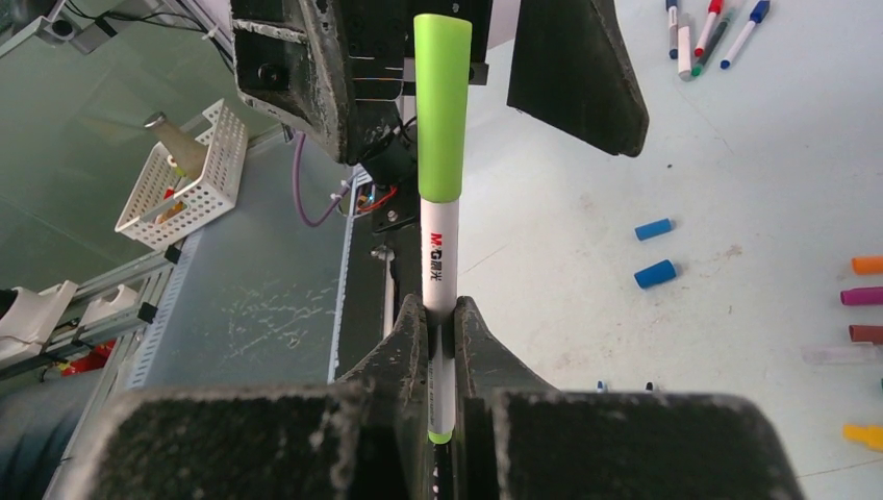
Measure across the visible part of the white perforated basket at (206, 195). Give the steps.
Actual size ≈ 30.3 cm
Edge pixels: (116, 230), (246, 139)
Apparent size = √((246 − 116)² + (230 − 139)²) = 159 px
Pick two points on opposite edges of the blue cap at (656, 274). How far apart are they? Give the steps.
Actual size ≈ 3.3 cm
Edge pixels: (637, 283), (674, 267)
Apparent size = √((674 − 637)² + (283 − 267)²) = 40 px
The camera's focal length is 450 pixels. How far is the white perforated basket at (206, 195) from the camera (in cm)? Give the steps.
Distance = focal length × actual size ÷ apparent size = 450 × 30.3 ÷ 159 = 85.8 cm
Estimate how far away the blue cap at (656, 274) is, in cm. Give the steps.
Distance = focal length × actual size ÷ apparent size = 450 × 3.3 ÷ 40 = 37.1 cm
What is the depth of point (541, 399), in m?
0.035
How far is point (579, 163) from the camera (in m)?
0.513
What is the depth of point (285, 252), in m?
0.665
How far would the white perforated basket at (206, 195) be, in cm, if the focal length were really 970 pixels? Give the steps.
Distance = focal length × actual size ÷ apparent size = 970 × 30.3 ÷ 159 = 184.8 cm
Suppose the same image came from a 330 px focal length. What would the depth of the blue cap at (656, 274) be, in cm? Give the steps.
Distance = focal length × actual size ÷ apparent size = 330 × 3.3 ÷ 40 = 27.2 cm
